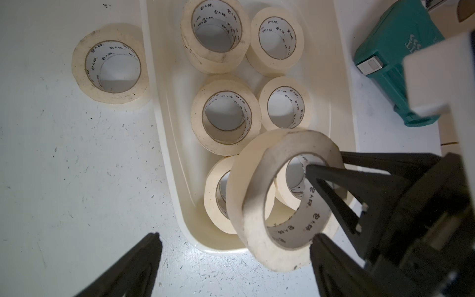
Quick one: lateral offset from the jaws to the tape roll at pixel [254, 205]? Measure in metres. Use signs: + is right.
0.014
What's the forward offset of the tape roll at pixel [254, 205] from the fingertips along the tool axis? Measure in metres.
0.035
